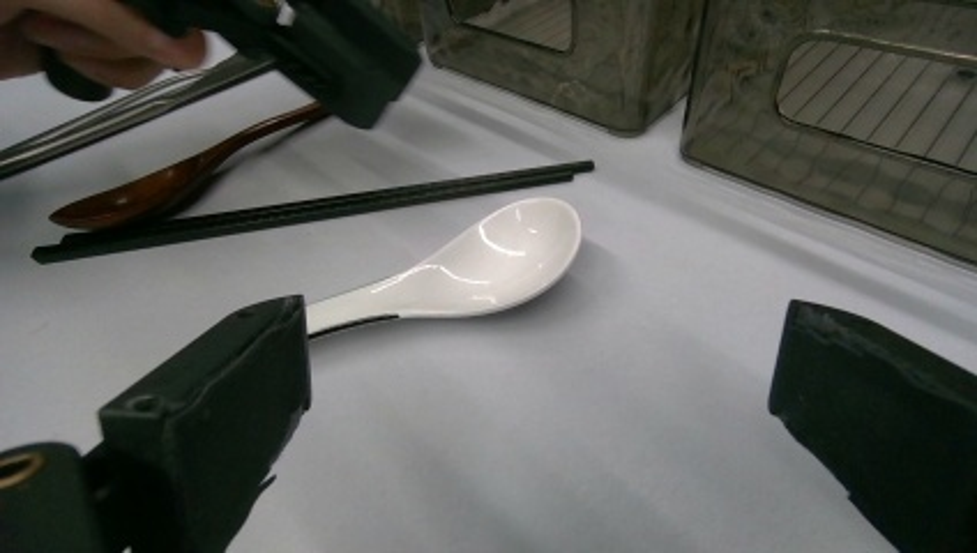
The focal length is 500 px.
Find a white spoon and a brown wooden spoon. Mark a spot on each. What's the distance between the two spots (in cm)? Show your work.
White spoon: pixel (508, 259), depth ≈ 17.0 cm
Brown wooden spoon: pixel (160, 192), depth ≈ 23.0 cm
Offset across the image ≈ 16.2 cm
Depth offset = 23.0 - 17.0 = 6.0 cm
Straight-line distance = √(offset across the image² + depth offset²) = √(16.2² + 6.0²) = 17.3 cm
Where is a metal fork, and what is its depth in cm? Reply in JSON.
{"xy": [187, 86], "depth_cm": 31.6}
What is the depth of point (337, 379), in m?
0.163
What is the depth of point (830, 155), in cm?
17.1
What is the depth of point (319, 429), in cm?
15.1
